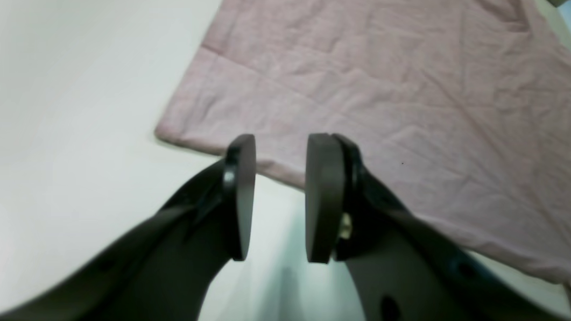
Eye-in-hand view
Query: Tell me if the spot at (413,189) is farther away than the spot at (185,93).
Result: yes
Query: Can you tell me whether the spot at (556,259) or the spot at (155,103) is closer to the camera?
Result: the spot at (155,103)
Query: i need the depth for the shirt located at (400,80)
Result: 28.9 centimeters, roughly.
